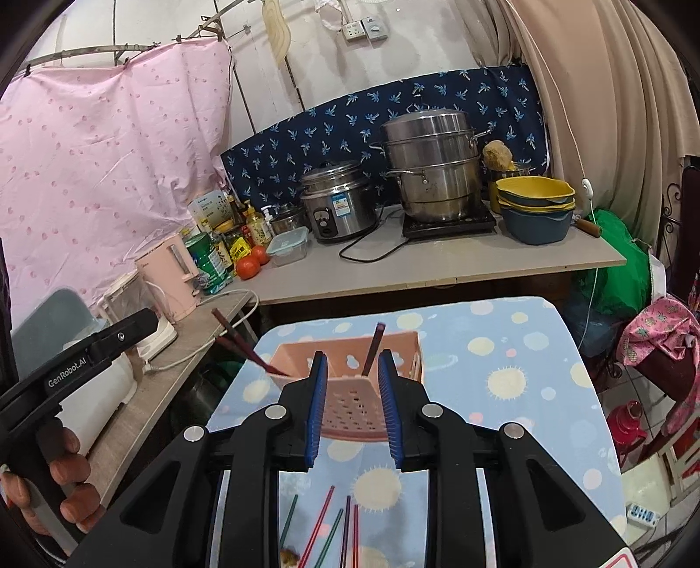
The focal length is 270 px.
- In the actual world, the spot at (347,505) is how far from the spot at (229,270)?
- approx 99.5 cm
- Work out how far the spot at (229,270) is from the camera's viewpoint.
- 104.4 cm from the camera.
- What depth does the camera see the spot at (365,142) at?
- Looks like 97.4 cm.
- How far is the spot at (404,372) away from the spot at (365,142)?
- I'd say 95.7 cm.
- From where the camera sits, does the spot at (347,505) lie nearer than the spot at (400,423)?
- no
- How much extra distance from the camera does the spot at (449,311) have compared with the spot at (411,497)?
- Estimated 27.7 cm.
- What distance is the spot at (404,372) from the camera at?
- Looks like 33.7 cm.
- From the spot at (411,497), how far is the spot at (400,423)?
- Approximately 28.0 cm.
